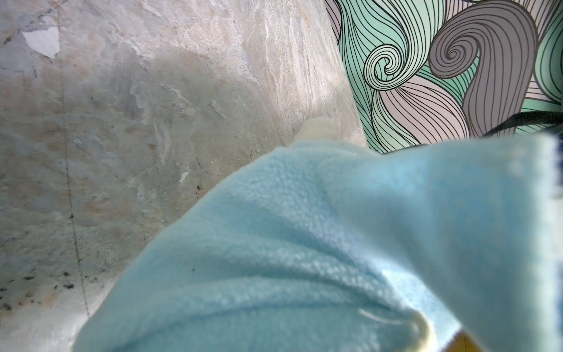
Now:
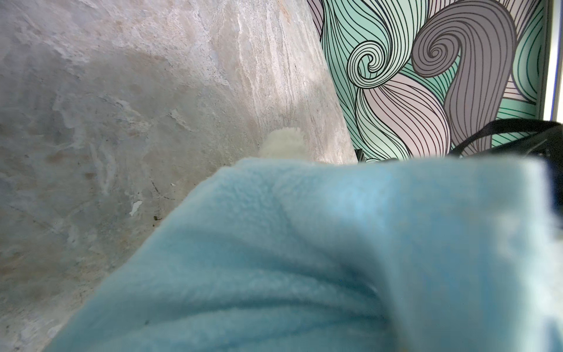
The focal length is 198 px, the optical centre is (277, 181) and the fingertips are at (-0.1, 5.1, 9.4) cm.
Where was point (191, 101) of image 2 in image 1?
[226, 93]
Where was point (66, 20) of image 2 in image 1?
[140, 25]
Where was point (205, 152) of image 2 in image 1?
[237, 138]
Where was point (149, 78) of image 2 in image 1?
[195, 72]
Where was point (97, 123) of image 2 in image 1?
[158, 106]
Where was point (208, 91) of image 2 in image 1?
[240, 86]
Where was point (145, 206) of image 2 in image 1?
[190, 176]
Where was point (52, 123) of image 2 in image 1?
[129, 104]
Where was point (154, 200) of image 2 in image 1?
[197, 172]
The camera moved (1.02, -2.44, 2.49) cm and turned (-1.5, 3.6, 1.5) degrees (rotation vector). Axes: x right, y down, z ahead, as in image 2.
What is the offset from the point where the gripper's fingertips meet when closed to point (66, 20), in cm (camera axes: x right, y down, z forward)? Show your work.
In image 1: (140, 25)
Lens distortion: small
Corrected for the turn = (140, 25) rotated by (1.5, -3.6, -1.5) degrees = (113, 13)
Parallax in x = 113 - 66 = 47 px
Pixels from centre = 113 - 277 = -164 px
Depth = (focal length * move right - pixels from centre * move ahead) / parallax = (198 * 1.02 - (-164) * 2.49) / 47 = (201.96 - (-408.36)) / 47 = 610.32 / 47 = 13.0 cm
Right of the camera ≈ -13.9 cm
Down from the camera ≈ -9.9 cm
From the fingertips = (right, down, depth) - fingertips = (-13.9, -9.9, 13.0) - (-0.1, 5.1, 9.4) = (-13.8, -15.0, 3.6) cm
Would the fingertips close on that exact spot? no
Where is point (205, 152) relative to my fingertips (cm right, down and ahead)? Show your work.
In image 1: (237, 138)
Lens distortion: small
Corrected for the turn = (237, 138) rotated by (1.5, -3.6, -1.5) degrees = (222, 133)
Parallax in y = 133 - 152 = -19 px
Pixels from centre = 133 - 181 = -48 px
Depth = (focal length * move down - pixels from centre * move ahead) / parallax = (198 * (-2.44) - (-48) * 2.49) / (-19) = (-483.12 - (-119.52)) / (-19) = -363.6 / (-19) = 19.1 cm
Right of the camera ≈ -6.9 cm
Down from the camera ≈ -2.5 cm
From the fingertips = (right, down, depth) - fingertips = (-6.9, -2.5, 19.1) - (-0.1, 5.1, 9.4) = (-6.8, -7.6, 9.7) cm
Would the fingertips close on that exact spot? no
